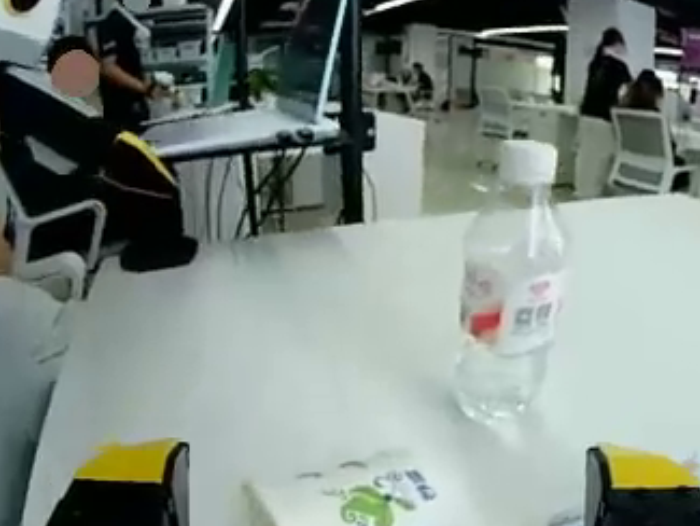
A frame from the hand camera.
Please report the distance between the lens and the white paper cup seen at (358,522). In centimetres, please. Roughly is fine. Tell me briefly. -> 15 cm or so.
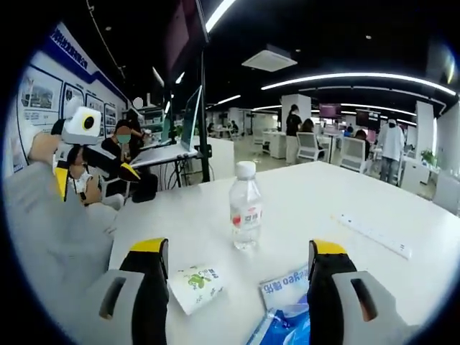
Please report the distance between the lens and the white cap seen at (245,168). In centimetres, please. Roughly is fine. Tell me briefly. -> 24 cm or so.
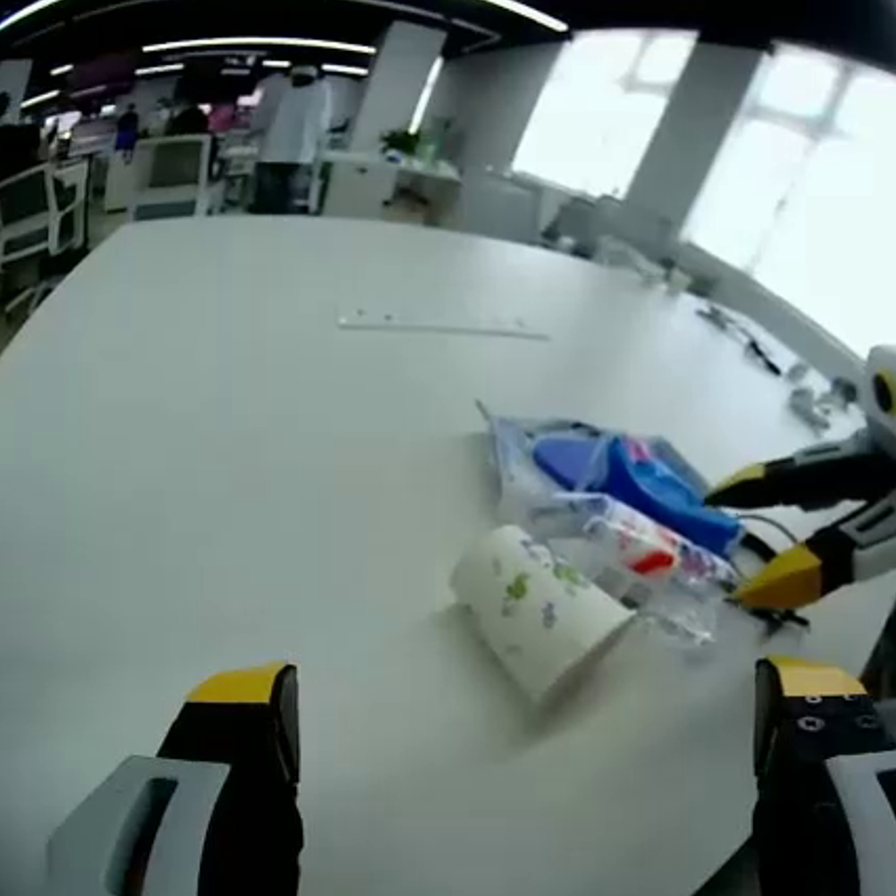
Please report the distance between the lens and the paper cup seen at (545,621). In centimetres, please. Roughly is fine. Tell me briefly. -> 19 cm or so.
